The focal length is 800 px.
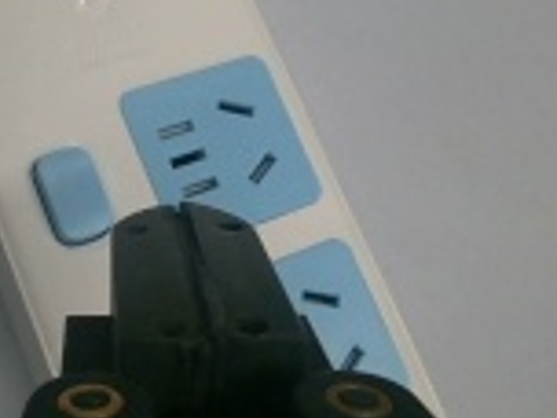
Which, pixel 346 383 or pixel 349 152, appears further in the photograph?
pixel 349 152

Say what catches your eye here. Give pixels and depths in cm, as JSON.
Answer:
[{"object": "strip", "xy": [115, 38], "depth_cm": 16.2}, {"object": "blue switch", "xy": [71, 192], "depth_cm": 14.9}]

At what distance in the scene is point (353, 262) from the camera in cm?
16.9

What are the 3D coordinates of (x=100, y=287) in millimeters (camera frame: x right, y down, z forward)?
(-34, 15, 148)

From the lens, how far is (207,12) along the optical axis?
6.77 inches

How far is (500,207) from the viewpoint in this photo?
0.22m

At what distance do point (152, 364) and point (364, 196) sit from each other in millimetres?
138

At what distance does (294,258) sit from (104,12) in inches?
2.52

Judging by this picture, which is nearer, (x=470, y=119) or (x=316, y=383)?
(x=316, y=383)

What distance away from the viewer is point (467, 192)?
0.22 meters

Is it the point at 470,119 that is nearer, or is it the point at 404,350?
the point at 404,350

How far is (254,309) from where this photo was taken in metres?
0.08

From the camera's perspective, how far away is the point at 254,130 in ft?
0.55

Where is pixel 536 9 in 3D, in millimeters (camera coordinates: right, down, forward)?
(71, -57, 248)

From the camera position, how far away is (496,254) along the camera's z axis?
0.720 feet

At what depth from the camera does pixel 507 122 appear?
0.764ft

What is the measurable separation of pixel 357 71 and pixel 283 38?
21mm

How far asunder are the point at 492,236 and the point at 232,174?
0.09 meters
